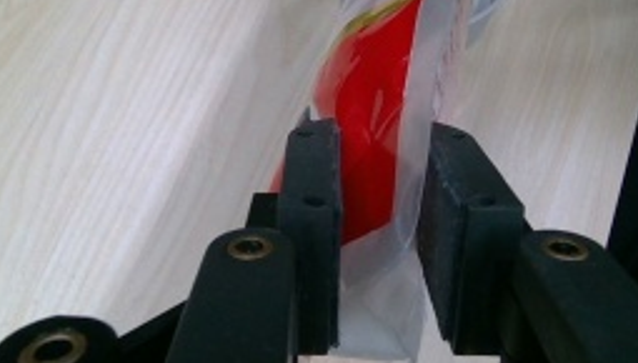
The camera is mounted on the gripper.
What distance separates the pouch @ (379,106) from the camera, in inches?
4.2

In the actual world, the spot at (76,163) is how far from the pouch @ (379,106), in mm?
290

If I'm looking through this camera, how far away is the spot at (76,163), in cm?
34.7

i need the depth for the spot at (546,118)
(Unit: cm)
37.0

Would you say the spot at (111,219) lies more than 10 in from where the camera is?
yes

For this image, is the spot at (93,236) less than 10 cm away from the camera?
no

